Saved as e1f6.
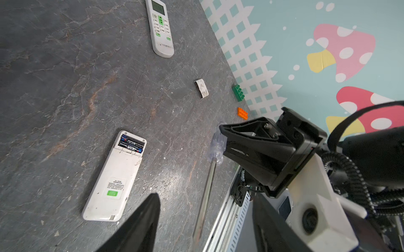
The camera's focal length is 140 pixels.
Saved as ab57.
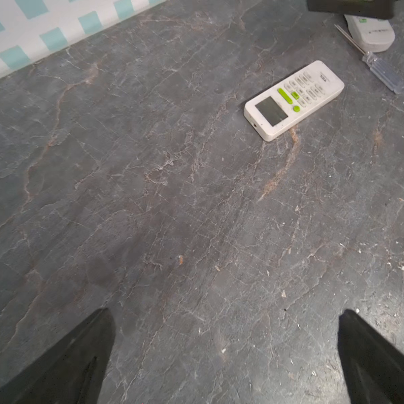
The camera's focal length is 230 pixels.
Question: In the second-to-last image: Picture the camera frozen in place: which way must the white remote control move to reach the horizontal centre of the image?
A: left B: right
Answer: B

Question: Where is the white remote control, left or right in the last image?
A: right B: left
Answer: A

